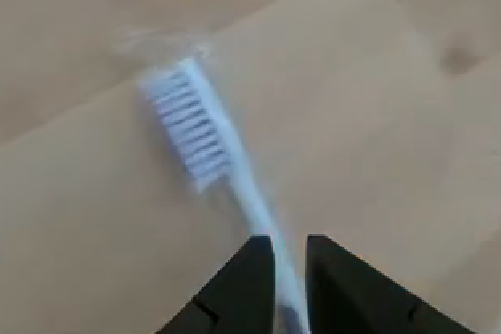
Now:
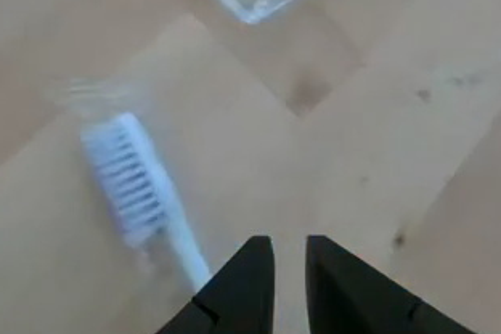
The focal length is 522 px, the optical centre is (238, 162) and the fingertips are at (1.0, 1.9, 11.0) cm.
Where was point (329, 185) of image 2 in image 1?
[457, 151]
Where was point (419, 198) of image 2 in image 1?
out of view
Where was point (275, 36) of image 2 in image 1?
out of view
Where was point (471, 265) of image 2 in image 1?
out of view
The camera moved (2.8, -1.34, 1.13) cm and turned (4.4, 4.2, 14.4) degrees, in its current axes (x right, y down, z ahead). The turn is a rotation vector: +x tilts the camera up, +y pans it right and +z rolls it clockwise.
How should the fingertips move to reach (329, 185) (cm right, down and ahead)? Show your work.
Match in image 1: (457, 151)
Lens distortion: small
Without the rotation = (457, 151) rotated by (-4.4, -4.2, -14.4) degrees = (409, 143)
Shift in x = 409 - 329 = 80 px
Pixels from centre = 409 - 238 = 171 px
Depth = (focal length * move right - pixels from centre * move ahead) / shift = (522 * 2.8 - 171 * 1.13) / 80 = (1461.6 - 193.23) / 80 = 1268.37 / 80 = 15.9 cm
Right of the camera = (x - centre x) * depth / focal length = (329 - 238) * 15.9 / 522 = 2.8 cm
Down from the camera = (y - centre y) * depth / focal length = (185 - 162) * 15.9 / 522 = 0.7 cm
From the fingertips = (right, down, depth) - fingertips = (2.8, 0.7, 15.9) - (1.0, 1.9, 11.0) = (1.8, -1.2, 4.9) cm
Between the fingers? no
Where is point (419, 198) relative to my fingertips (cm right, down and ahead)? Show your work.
Match in image 1: out of view, so can't triangulate
Estimated depth: about 16.0 cm
Right of the camera = (x - centre x) * depth / focal length = (419 - 238) * 16.0 / 522 = 5.5 cm
Down from the camera = (y - centre y) * depth / focal length = (198 - 162) * 16.0 / 522 = 1.1 cm
From the fingertips = (right, down, depth) - fingertips = (5.5, 1.1, 16.0) - (1.0, 1.9, 11.0) = (4.5, -0.8, 5.0) cm
Between the fingers? no
